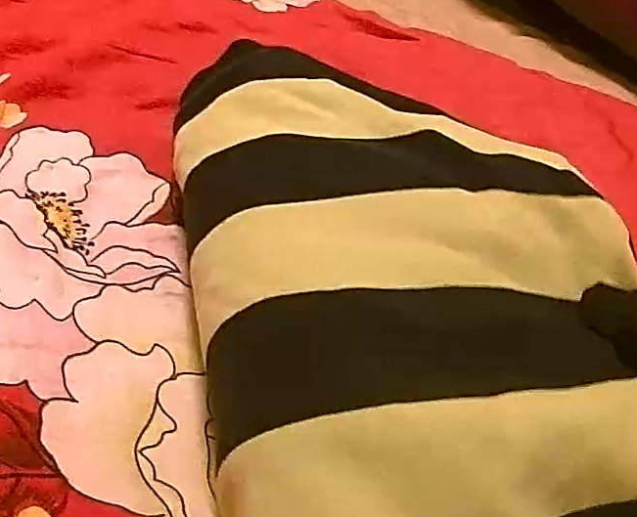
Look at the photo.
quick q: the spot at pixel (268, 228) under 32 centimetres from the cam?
yes
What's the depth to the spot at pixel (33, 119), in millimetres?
278
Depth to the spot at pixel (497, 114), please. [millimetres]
437
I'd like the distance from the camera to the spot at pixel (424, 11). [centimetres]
60.9
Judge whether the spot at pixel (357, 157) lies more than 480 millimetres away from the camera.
no
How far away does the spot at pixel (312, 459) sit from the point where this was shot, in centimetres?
14.3
